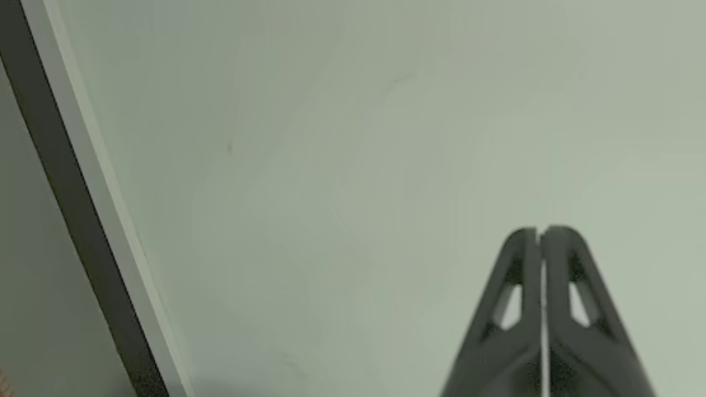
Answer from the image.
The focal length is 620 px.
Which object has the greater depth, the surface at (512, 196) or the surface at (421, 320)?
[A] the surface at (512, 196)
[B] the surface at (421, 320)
B
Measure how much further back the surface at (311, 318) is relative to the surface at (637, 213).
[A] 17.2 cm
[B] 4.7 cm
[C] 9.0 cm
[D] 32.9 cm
A
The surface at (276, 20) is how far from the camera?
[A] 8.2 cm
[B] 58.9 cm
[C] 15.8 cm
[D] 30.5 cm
B
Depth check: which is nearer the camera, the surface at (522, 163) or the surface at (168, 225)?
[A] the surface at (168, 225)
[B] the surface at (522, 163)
B
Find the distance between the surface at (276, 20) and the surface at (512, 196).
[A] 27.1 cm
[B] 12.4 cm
A
